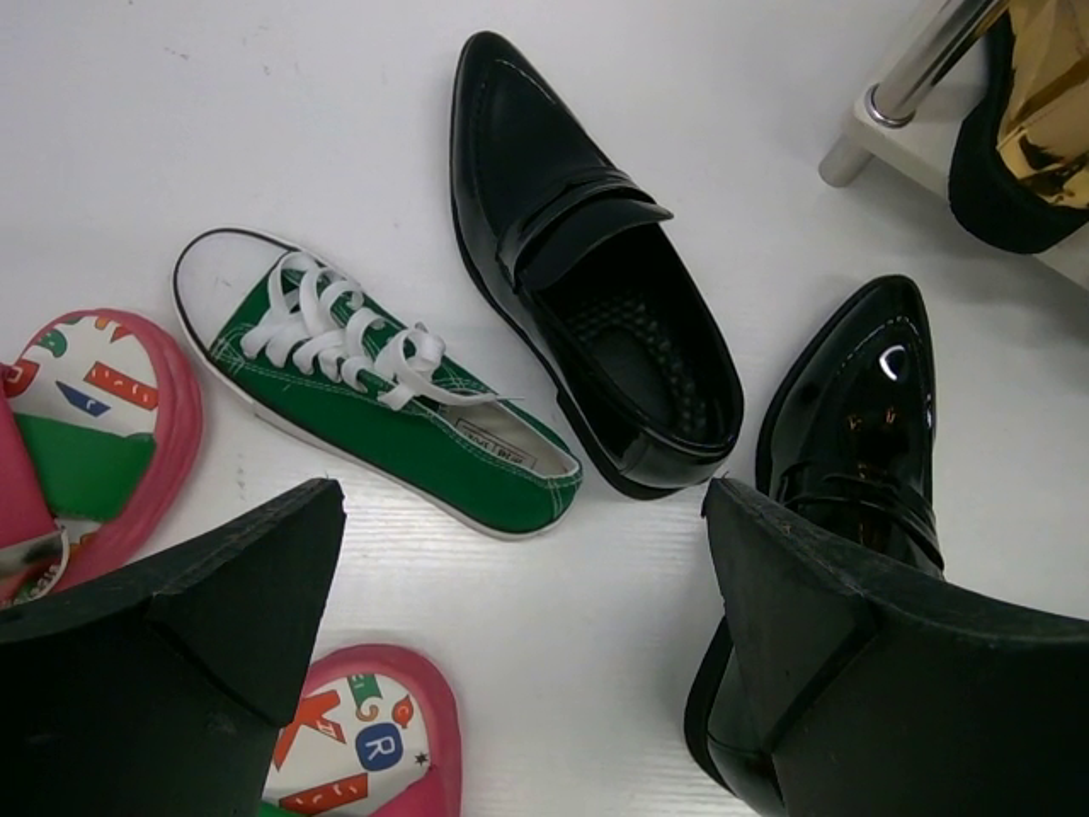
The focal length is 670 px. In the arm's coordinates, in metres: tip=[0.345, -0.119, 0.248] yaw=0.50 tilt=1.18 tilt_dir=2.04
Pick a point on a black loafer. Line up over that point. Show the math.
Black loafer: pixel (596, 273)
Going straight down, the gripper lands at: (508, 564)
Error right in the picture ≈ 0.048 m
Error up in the picture ≈ 0.164 m
Picture right, in the arm's axes = (cos(yaw), sin(yaw)) = (cos(0.50), sin(0.50)) = (0.878, 0.479)
Picture up, in the arm's axes = (-sin(yaw), cos(yaw)) = (-0.479, 0.878)
Move = error right × picture right + error up × picture up = 0.048 × (0.878, 0.479) + 0.164 × (-0.479, 0.878) = (-0.036, 0.167) m
Target = tip + move = (0.345, -0.119) + (-0.036, 0.167) = (0.309, 0.048) m
Length of the move = √((-0.036)² + 0.167²) = 0.171 m
Lined up already (within 0.02 m)? 0.171 ≥ 0.02, so no
